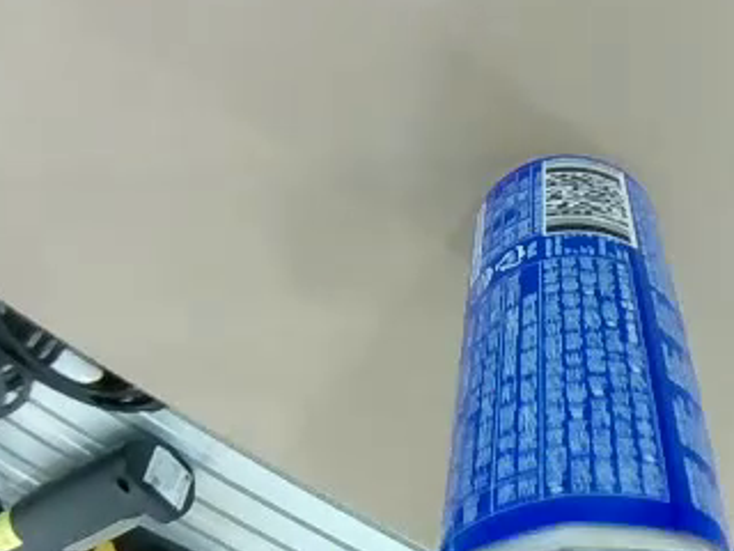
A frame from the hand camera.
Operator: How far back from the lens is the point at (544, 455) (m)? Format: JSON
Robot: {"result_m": 0.116}
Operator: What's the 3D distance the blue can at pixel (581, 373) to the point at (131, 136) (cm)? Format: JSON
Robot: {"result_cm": 15.2}
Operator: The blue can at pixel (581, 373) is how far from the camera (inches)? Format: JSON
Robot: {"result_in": 5.1}
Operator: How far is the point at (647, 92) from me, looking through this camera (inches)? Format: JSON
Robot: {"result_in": 7.7}
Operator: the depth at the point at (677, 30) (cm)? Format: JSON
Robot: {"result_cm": 18.5}
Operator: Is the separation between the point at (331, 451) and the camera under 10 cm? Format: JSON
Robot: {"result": false}
